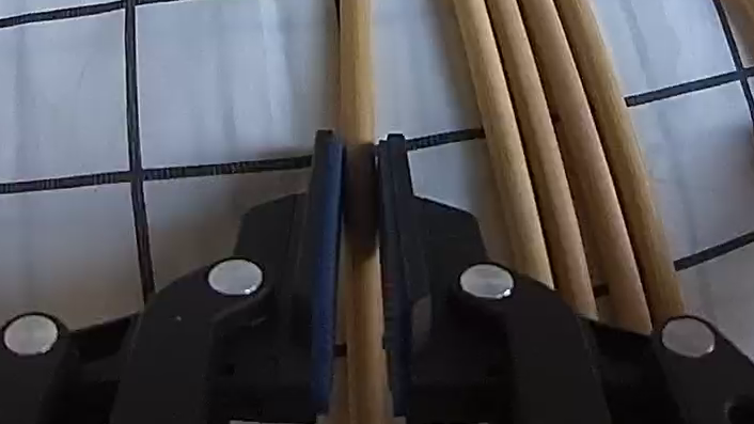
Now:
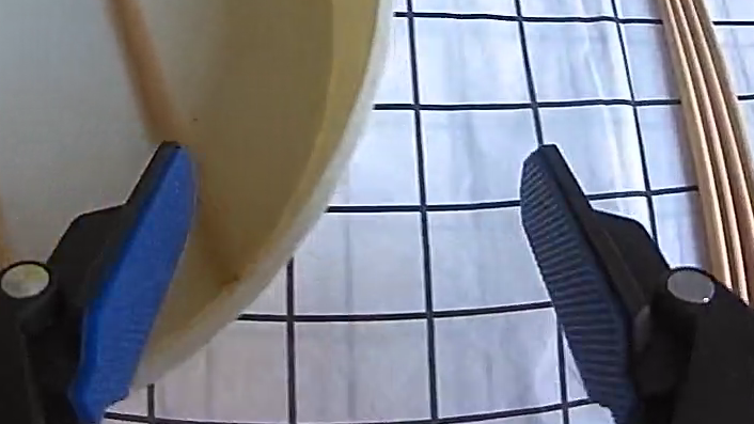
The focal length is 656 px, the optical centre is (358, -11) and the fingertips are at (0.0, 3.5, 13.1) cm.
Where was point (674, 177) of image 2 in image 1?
[427, 111]
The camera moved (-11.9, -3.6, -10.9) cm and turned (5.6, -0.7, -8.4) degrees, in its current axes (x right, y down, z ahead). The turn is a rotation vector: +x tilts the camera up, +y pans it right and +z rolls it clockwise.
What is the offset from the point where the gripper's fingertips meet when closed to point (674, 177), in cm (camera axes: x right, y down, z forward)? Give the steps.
In image 1: (427, 111)
Lens distortion: too large to triangulate
Estimated depth ≈ 24.1 cm
Right of the camera ≈ 13.1 cm
Down from the camera ≈ 7.8 cm
Offset = (right, down, depth) − fingertips = (13.1, 7.8, 24.1) − (0.0, 3.5, 13.1) = (13.1, 4.3, 11.0) cm
Between the fingers? no
